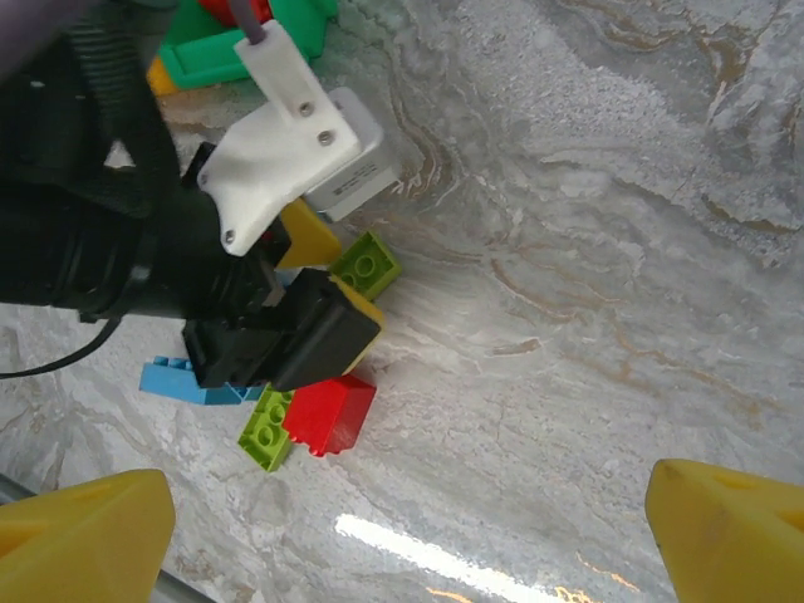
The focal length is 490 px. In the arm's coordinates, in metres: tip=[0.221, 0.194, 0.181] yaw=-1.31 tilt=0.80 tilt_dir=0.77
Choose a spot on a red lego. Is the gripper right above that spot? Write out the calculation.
Red lego: at (328, 411)
Spot straight below the gripper: (563, 444)
Offset right in the image ~ -0.114 m
Offset up in the image ~ 0.018 m
Image right, in the arm's axes = (cos(yaw), sin(yaw)) = (cos(-1.31), sin(-1.31)) = (0.258, -0.966)
Image up, in the arm's axes = (-sin(yaw), cos(yaw)) = (0.966, 0.258)
Move = offset right * image right + offset up * image up = -0.114 * (0.258, -0.966) + 0.018 * (0.966, 0.258) = (-0.012, 0.115) m
Target = tip + move = (0.221, 0.194) + (-0.012, 0.115) = (0.209, 0.309) m
Distance to move = sqrt((-0.012)**2 + 0.115**2) = 0.116 m
Lined up (within 0.02 m)? 0.116 >= 0.02, so no
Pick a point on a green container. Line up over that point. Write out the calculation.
Green container: at (199, 57)
Spot straight below the gripper: (563, 444)
Offset right in the image ~ -0.214 m
Offset up in the image ~ 0.264 m
Image right, in the arm's axes = (cos(yaw), sin(yaw)) = (cos(-1.31), sin(-1.31)) = (0.258, -0.966)
Image up, in the arm's axes = (-sin(yaw), cos(yaw)) = (0.966, 0.258)
Move = offset right * image right + offset up * image up = -0.214 * (0.258, -0.966) + 0.264 * (0.966, 0.258) = (0.200, 0.275) m
Target = tip + move = (0.221, 0.194) + (0.200, 0.275) = (0.421, 0.469) m
Distance to move = sqrt(0.200**2 + 0.275**2) = 0.340 m
Lined up already (within 0.02 m)? 0.340 >= 0.02, so no
